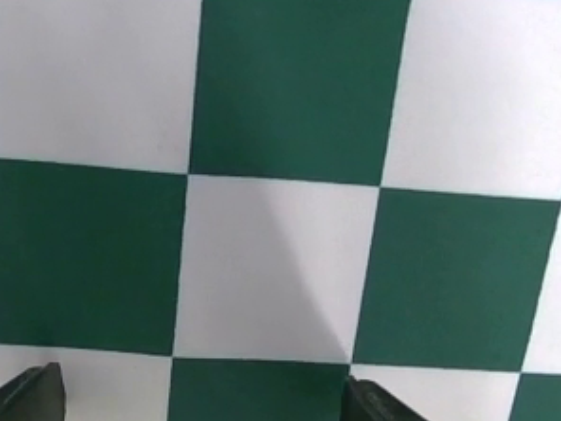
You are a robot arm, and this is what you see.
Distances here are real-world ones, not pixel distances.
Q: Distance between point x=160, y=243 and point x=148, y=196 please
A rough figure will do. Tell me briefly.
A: Approximately 10 millimeters.
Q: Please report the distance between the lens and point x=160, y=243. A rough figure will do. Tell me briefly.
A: Maybe 143 millimeters.
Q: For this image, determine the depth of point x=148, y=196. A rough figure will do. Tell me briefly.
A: Close to 141 millimeters.
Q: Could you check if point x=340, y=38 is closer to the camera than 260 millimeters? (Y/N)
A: Y
